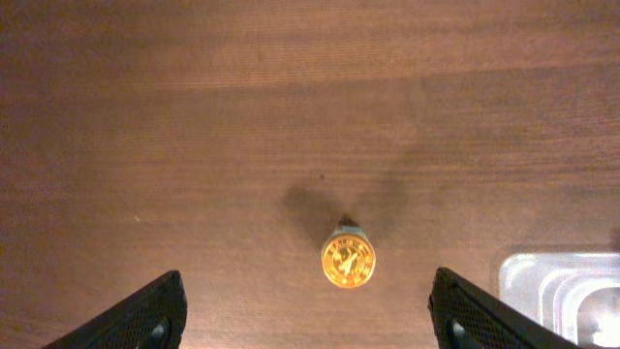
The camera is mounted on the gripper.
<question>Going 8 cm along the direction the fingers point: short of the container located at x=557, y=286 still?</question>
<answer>yes</answer>
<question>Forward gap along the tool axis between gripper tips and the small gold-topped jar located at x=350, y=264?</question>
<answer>10.8 cm</answer>
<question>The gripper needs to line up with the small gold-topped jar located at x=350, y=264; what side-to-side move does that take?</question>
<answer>right 2.9 cm</answer>
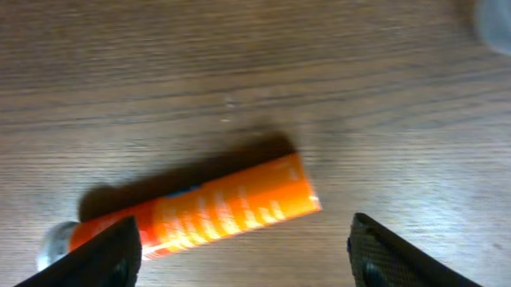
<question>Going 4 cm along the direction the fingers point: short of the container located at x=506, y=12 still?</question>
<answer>yes</answer>
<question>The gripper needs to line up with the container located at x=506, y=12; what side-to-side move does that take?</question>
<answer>right 10.7 cm</answer>
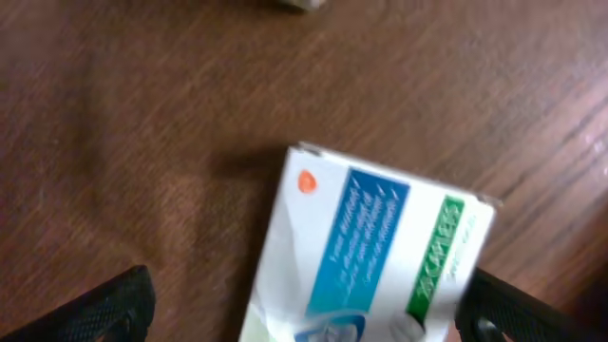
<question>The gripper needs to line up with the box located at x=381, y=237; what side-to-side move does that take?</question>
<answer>right 1.9 cm</answer>
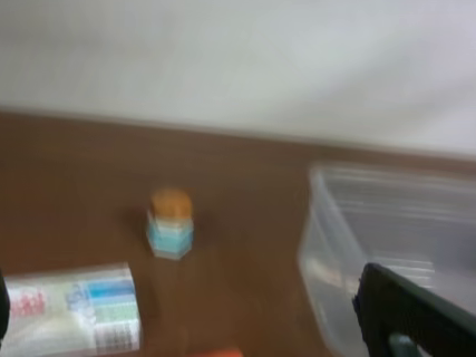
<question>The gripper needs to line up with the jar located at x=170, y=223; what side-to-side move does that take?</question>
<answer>left 1.5 cm</answer>
